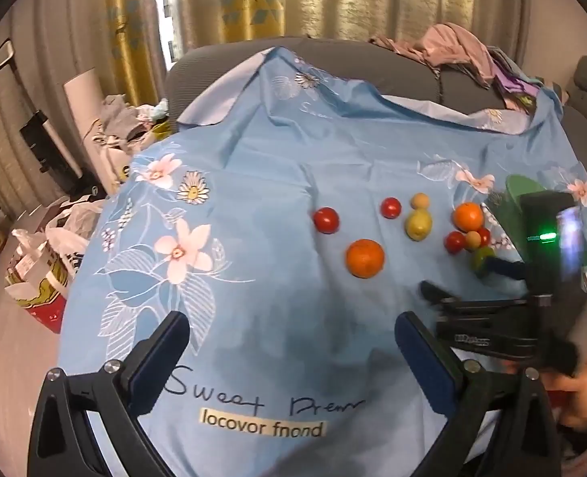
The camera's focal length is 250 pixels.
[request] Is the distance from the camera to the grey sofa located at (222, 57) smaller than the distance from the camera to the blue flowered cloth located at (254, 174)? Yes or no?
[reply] No
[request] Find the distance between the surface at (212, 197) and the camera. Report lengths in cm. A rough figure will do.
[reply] 34 cm
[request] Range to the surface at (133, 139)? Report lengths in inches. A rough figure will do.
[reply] 20 in
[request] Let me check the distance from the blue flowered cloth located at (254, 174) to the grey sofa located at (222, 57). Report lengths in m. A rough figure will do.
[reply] 0.41 m
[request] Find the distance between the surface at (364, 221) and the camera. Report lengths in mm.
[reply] 313 mm
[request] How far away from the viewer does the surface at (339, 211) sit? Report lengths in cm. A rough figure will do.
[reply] 32 cm
